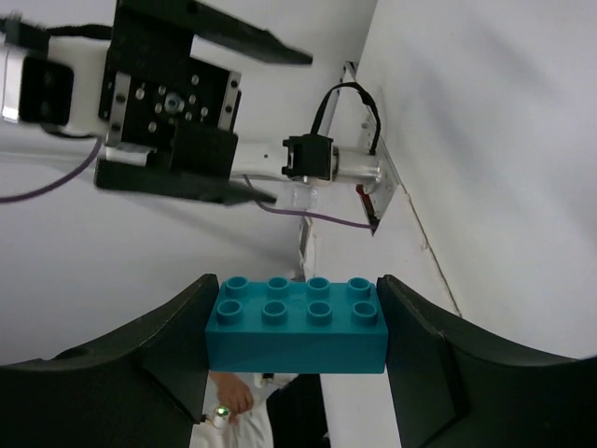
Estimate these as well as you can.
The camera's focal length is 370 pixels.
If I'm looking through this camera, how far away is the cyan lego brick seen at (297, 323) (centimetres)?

12.6 centimetres

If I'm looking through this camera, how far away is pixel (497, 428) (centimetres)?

6.0 centimetres

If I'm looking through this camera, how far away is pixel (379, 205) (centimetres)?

64.4 centimetres

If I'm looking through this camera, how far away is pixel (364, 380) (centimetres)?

67.8 centimetres

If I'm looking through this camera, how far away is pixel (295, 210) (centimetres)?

113.4 centimetres

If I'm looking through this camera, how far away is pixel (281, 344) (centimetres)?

12.3 centimetres

